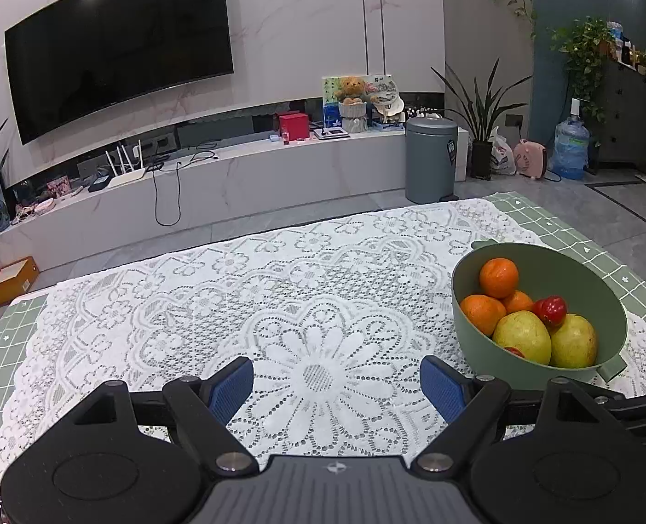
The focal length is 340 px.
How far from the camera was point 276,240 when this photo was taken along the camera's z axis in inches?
22.87

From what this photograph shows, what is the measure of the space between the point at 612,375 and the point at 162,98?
1.885 m

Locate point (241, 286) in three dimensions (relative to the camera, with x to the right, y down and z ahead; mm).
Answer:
(-116, 34, 480)

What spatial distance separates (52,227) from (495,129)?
8.379ft

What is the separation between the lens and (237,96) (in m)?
1.573

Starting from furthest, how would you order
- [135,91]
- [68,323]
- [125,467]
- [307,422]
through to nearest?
1. [135,91]
2. [68,323]
3. [307,422]
4. [125,467]

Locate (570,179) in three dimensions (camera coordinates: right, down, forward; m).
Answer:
(1.727, -0.615, 1.909)

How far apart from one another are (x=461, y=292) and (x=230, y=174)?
1.391m

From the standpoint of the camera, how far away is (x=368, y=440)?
27.1cm

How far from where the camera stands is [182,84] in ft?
4.772

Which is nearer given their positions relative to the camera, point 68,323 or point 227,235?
point 68,323

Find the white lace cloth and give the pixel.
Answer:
[242, 295]

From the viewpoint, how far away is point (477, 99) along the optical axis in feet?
5.646

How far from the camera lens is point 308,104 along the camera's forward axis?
5.648ft

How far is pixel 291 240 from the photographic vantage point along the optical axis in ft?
1.880

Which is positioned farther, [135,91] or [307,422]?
[135,91]

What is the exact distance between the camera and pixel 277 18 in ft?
4.567

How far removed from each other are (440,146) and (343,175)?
496 millimetres
